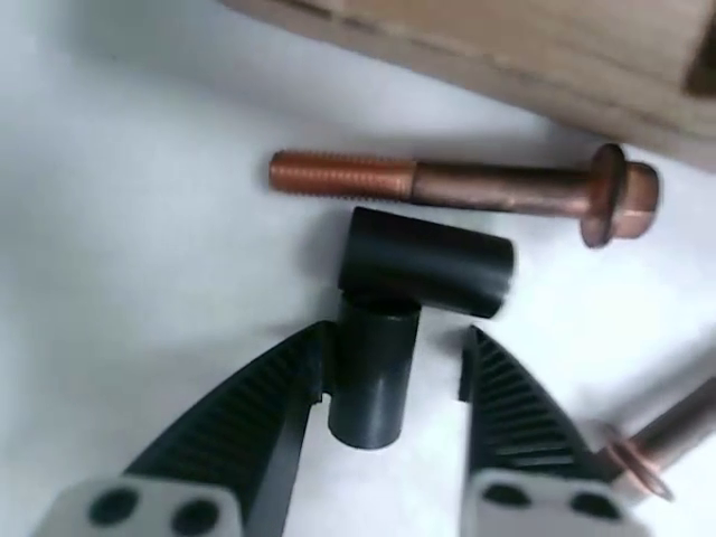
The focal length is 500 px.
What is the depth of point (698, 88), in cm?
10.1
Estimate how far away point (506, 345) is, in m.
0.132
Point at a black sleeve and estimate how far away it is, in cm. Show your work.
Position in the image: (373, 386)
Edges: (334, 368), (409, 377)
Apparent size = √((409 − 334)² + (377 − 368)²) = 76 px
Physical size ≈ 2.0 cm
Depth = focal length × physical size ÷ apparent size = 500 × 2.0 ÷ 76 = 13.2 cm
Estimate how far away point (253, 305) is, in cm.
13.2
